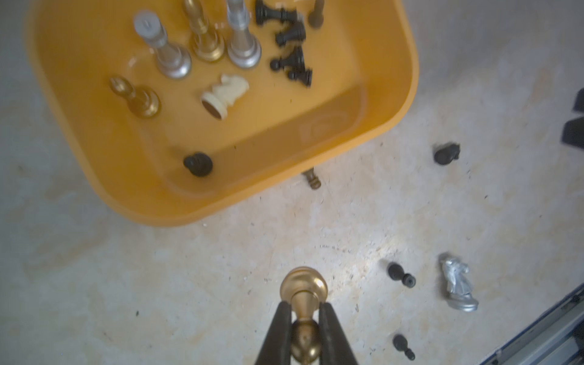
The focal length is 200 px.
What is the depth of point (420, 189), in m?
0.23
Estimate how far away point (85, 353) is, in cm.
18.4
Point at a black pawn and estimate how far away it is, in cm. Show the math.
Position in the image: (295, 33)
Opposite edges: (275, 38), (305, 29)
Apparent size = sqrt((305 - 275)**2 + (38 - 29)**2) = 31 px
True size ~ 3.0 cm
Depth = focal length * true size / apparent size = 200 * 3.0 / 31 = 19.4 cm
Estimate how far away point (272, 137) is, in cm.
20.1
